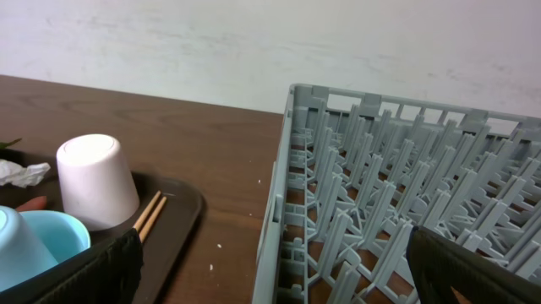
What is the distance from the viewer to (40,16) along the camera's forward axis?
0.564m

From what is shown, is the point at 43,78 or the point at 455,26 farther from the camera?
the point at 43,78

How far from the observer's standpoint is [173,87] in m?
0.610

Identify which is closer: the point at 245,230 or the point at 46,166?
the point at 245,230

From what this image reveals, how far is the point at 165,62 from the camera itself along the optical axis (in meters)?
0.584

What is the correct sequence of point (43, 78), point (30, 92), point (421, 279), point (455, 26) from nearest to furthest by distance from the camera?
point (421, 279) → point (455, 26) → point (30, 92) → point (43, 78)

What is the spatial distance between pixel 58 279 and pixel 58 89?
0.697 m

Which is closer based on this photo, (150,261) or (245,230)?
(150,261)

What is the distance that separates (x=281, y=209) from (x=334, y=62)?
432mm

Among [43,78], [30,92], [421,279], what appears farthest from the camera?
[43,78]

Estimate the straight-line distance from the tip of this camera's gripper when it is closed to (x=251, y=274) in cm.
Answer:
19.5

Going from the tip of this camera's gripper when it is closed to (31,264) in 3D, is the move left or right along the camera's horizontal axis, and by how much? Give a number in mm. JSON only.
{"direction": "left", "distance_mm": 177}

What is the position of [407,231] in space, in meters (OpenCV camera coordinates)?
(0.115, 0.067, 0.226)

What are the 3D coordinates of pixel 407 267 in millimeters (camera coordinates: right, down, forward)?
(136, 114, 267)

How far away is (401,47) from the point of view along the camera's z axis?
1.721 ft

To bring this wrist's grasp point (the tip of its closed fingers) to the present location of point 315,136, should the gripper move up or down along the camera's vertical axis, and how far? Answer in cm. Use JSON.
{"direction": "up", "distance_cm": 6.1}

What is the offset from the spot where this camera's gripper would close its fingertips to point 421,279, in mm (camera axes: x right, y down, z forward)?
(50, 7, -7)

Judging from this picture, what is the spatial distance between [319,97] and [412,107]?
0.202 metres

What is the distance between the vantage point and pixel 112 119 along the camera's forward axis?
511mm

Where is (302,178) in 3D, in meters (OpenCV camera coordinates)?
(0.048, 0.039, 0.390)

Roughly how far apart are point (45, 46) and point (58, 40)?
37mm

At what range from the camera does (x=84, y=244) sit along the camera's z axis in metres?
0.234

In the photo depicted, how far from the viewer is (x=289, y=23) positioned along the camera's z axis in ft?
1.718

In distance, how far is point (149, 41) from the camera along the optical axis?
1.859 ft

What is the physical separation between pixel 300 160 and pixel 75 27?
0.546 metres

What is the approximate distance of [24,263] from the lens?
0.656 feet

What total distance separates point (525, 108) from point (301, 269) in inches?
23.98
